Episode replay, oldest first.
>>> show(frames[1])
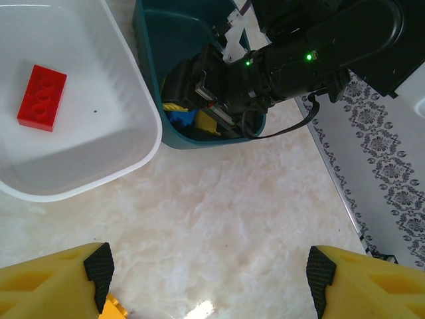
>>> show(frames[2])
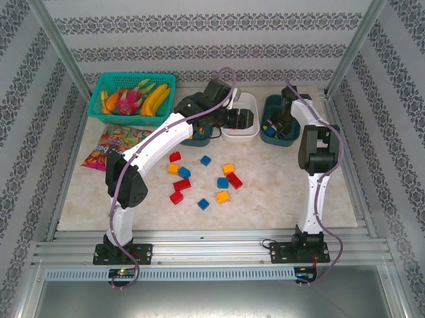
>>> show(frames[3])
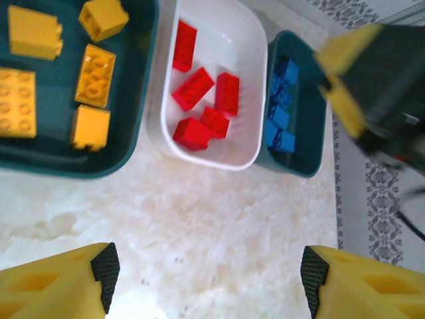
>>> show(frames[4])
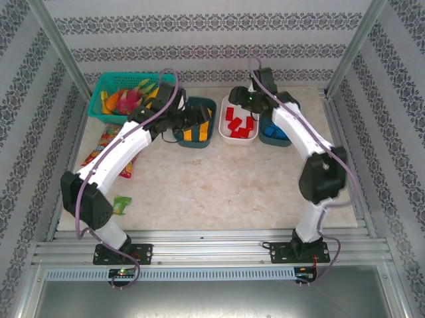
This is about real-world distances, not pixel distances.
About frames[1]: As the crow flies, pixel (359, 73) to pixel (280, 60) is three inches.
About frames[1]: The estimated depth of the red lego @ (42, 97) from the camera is eleven inches.
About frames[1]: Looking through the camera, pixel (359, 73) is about seven inches away.
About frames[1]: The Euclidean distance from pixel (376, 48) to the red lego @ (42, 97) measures twelve inches.
